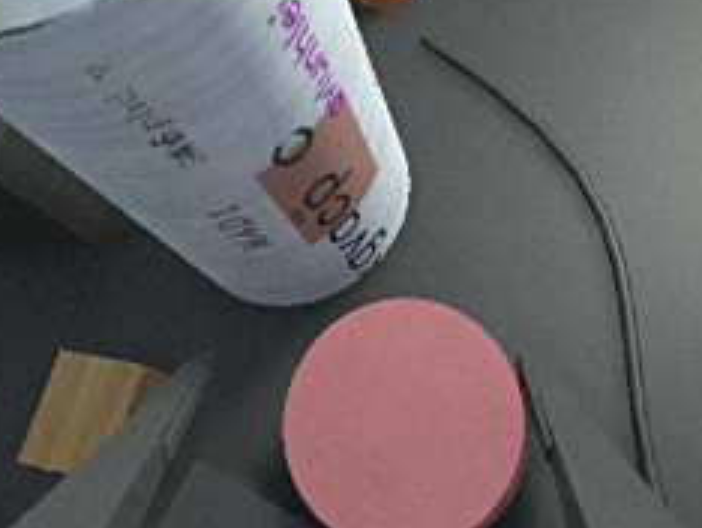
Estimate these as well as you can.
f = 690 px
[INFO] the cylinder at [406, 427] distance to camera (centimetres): 14.4
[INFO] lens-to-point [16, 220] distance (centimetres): 19.9
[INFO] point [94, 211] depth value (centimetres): 21.4
